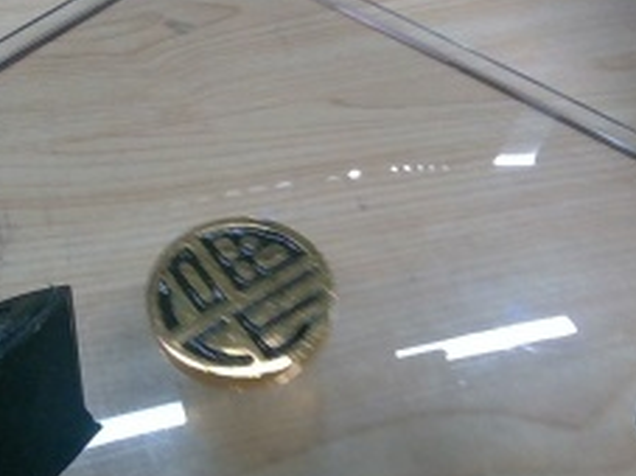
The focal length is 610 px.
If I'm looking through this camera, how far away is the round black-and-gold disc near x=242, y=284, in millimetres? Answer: 108 mm
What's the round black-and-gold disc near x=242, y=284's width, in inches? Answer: 1.2 in
